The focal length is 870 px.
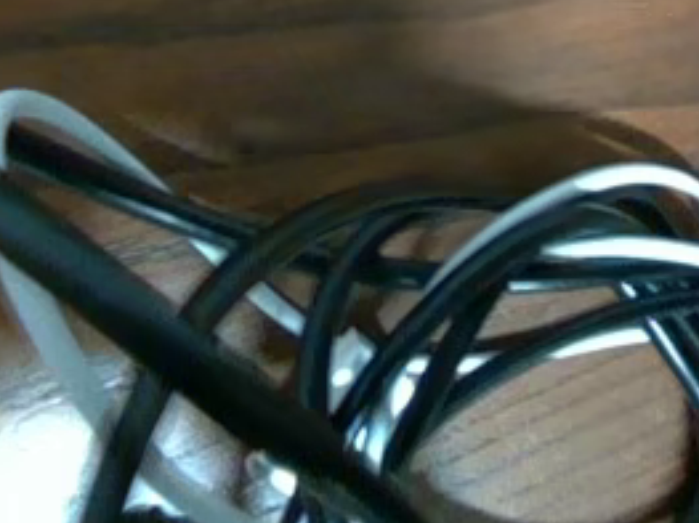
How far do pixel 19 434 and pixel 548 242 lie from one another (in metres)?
0.080

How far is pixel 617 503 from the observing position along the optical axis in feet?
0.533

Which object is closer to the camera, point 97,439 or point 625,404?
point 97,439

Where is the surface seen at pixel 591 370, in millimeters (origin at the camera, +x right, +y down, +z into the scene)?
(44, 20, 154)

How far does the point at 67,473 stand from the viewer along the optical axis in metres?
0.127

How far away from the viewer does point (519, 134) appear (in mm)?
139

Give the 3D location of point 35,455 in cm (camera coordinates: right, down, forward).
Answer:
(-4.3, 2.7, 12.5)

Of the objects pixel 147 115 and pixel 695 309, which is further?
pixel 695 309

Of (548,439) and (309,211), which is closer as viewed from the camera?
(309,211)

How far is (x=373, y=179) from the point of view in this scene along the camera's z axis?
0.133 m

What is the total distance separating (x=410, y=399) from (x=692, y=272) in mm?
53

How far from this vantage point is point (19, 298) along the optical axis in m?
0.119

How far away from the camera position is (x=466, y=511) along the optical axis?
0.151 m

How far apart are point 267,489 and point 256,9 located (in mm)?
71

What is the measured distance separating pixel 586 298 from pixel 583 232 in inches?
0.70

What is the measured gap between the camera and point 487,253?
127mm

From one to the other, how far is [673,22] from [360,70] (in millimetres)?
58

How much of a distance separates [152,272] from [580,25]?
0.078 m

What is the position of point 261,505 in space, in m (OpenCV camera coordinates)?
(-0.013, 0.037, 0.135)

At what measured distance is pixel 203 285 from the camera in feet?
0.405

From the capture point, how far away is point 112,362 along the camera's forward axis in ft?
0.419
